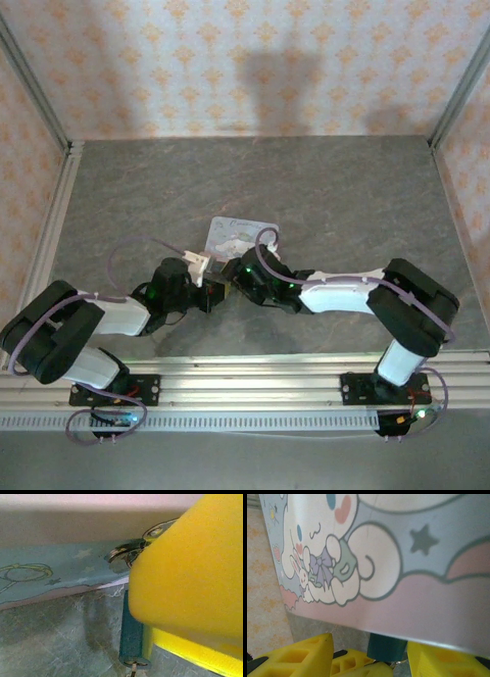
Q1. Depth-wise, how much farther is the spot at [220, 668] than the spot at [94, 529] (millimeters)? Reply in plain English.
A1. The offset in depth of the spot at [220, 668] relative to the spot at [94, 529] is 34 mm.

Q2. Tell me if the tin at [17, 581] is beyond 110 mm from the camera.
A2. no

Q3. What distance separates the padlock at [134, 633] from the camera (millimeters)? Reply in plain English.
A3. Seen from the camera, the padlock at [134, 633] lies at a depth of 95 mm.

